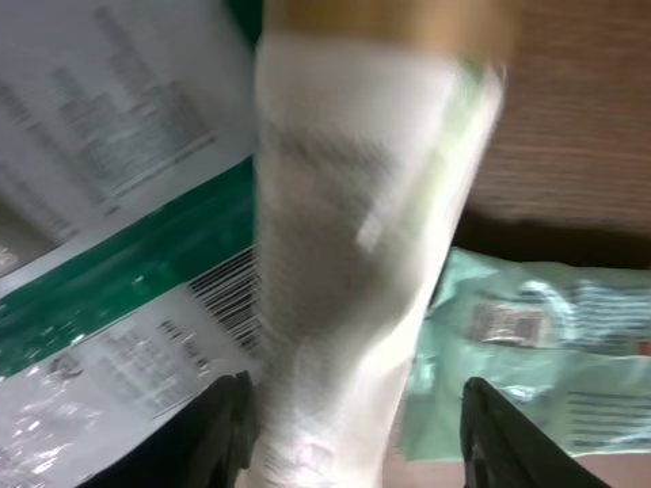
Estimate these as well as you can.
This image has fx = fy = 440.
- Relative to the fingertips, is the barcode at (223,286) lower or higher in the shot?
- In the shot, the barcode at (223,286) appears higher than the fingertips.
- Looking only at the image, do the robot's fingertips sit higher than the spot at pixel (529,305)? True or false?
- False.
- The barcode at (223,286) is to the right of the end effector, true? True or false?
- false
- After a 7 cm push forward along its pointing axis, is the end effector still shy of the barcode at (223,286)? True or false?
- false
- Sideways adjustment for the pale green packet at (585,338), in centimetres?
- Compared with the fingertips, the pale green packet at (585,338) sits off to the side by 8.0 cm to the right.
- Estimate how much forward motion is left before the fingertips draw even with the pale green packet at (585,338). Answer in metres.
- The pale green packet at (585,338) lies ahead of the gripper tips, along the gripper axis, by 0.048 m.
